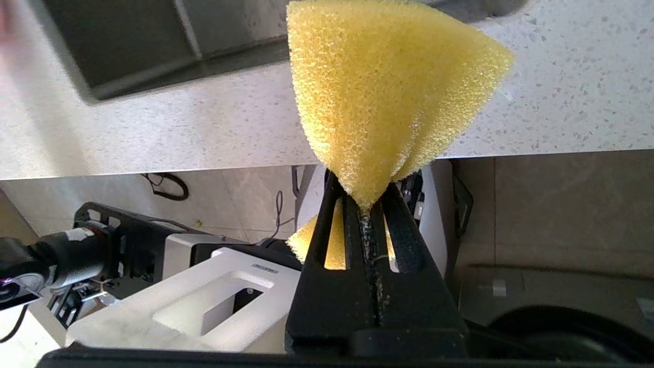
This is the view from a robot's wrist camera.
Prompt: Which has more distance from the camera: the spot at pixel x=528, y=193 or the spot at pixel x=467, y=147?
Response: the spot at pixel x=528, y=193

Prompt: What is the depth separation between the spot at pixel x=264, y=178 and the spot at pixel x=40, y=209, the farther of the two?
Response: 1065 millimetres

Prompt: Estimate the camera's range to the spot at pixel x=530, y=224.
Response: 1154 millimetres

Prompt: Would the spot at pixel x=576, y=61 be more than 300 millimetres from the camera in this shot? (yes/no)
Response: no

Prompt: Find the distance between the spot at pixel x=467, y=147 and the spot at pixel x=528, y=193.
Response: 1025 millimetres

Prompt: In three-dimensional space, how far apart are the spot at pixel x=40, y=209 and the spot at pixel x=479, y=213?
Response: 3324 millimetres

